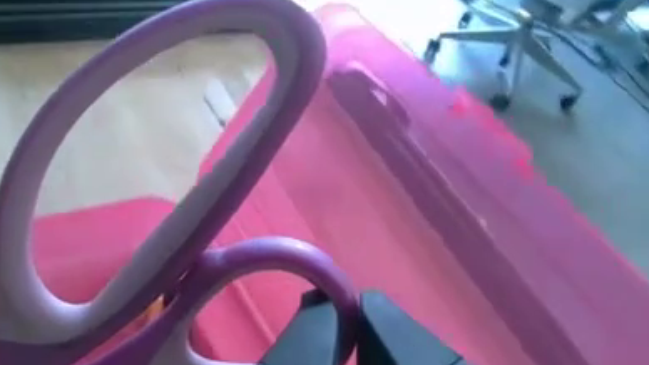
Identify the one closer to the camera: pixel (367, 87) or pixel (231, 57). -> pixel (367, 87)
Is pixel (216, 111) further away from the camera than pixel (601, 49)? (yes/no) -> no
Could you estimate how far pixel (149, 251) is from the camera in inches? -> 3.9
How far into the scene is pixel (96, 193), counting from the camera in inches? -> 13.3
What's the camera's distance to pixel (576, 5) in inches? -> 87.5
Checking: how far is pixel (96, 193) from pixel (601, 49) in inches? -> 135.0
